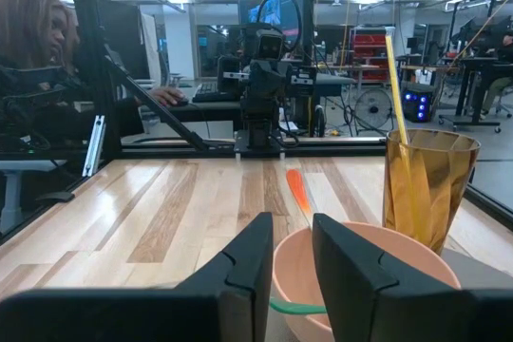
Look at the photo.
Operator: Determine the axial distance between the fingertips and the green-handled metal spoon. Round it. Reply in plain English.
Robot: Along where the gripper points, the separation between its tips and the green-handled metal spoon is 7 cm.
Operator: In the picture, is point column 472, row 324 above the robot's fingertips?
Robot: No.
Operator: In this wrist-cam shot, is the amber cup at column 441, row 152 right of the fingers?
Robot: yes
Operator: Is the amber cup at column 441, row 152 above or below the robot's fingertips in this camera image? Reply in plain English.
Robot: The amber cup at column 441, row 152 appears above the robot's fingertips in the camera image.
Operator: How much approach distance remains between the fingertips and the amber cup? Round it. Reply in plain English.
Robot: The approach-axis offset between the TCP and the amber cup is 18 cm.
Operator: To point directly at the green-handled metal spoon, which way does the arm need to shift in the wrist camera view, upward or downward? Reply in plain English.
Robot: In the wrist camera image, pointing straight at the green-handled metal spoon requires the gripper to move down.
